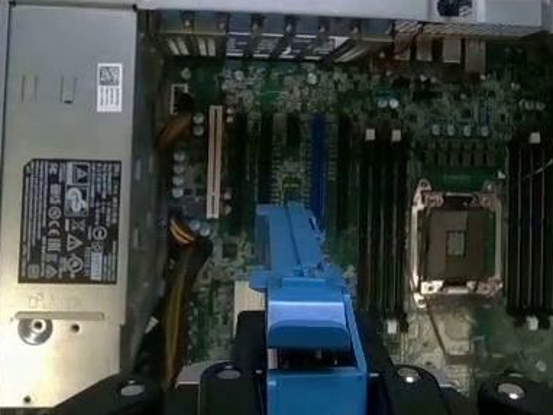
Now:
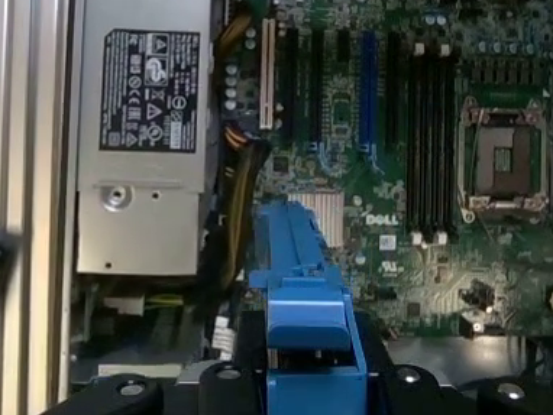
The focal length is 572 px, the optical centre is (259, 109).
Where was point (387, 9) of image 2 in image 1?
[339, 91]
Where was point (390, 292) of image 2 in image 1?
hidden
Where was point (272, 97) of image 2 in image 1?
[220, 185]
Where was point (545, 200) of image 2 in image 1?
[499, 284]
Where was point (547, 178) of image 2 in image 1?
[502, 261]
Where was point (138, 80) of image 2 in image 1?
[58, 210]
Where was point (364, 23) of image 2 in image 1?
[315, 106]
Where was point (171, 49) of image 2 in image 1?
[92, 179]
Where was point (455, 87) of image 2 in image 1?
[408, 170]
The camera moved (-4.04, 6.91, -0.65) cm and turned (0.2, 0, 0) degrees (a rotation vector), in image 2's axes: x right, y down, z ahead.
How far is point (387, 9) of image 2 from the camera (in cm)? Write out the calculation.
In image 1: (339, 91)
Lens distortion: small
Without the rotation = (339, 91) rotated by (-0.2, 0, 0) degrees = (339, 93)
Parallax in y = 93 - 9 = 84 px
Pixels from centre = 93 - 109 = -16 px
Depth = (focal length * move down - pixels from centre * move ahead) / parallax = (572 * 6.91 - (-16) * (-0.65)) / 84 = (3952.52 - 10.4) / 84 = 3942.12 / 84 = 46.9 cm
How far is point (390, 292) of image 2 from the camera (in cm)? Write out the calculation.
In image 1: hidden, so can't triangulate
Depth by eye: about 44.8 cm
